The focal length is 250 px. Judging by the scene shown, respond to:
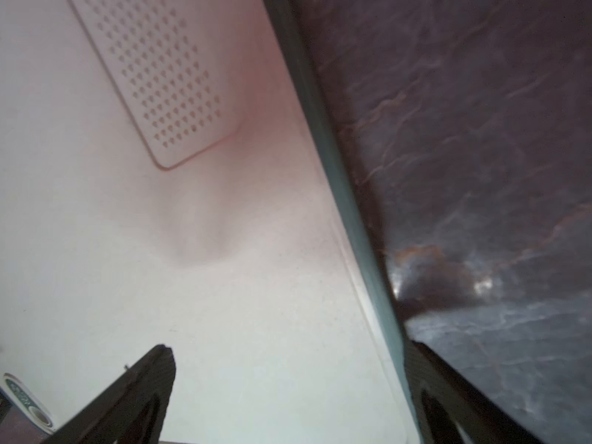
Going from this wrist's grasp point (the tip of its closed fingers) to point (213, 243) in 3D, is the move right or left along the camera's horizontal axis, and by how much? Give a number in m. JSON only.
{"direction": "left", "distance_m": 0.033}

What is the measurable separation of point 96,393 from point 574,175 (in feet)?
1.004

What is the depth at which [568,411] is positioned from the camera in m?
0.106

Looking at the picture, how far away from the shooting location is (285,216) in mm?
97

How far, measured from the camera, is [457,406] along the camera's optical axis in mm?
70

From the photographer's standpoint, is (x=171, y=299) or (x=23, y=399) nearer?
(x=171, y=299)

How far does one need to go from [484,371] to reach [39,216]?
0.735ft

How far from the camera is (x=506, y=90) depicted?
7.2cm

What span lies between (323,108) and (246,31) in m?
0.031

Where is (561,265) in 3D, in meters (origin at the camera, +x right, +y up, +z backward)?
(0.087, -0.013, -0.086)

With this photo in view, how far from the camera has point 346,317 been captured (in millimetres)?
108

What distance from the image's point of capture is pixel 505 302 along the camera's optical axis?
0.313 ft

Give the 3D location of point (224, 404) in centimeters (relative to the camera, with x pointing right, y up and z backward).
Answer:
(-4.5, -10.7, -15.4)

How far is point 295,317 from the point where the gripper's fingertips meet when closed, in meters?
0.020

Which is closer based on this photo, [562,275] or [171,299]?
[562,275]

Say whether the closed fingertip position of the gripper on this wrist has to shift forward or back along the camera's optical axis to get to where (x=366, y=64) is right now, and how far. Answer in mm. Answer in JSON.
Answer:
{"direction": "back", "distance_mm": 18}

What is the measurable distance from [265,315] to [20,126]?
13.4cm

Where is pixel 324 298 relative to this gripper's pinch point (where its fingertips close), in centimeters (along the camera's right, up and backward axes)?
(1.6, 2.0, -1.1)

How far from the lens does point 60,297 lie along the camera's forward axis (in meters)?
0.151

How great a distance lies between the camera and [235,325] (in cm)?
12.3

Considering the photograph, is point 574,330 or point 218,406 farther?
point 218,406

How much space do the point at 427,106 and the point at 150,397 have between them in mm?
124

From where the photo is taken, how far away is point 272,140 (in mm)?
86

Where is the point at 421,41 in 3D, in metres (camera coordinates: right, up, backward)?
(0.036, 0.048, -0.072)

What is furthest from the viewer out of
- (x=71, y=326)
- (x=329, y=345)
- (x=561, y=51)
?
(x=71, y=326)

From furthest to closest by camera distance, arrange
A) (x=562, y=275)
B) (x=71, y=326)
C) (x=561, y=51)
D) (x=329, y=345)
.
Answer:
(x=71, y=326)
(x=329, y=345)
(x=562, y=275)
(x=561, y=51)

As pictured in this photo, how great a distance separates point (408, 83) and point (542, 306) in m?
0.087
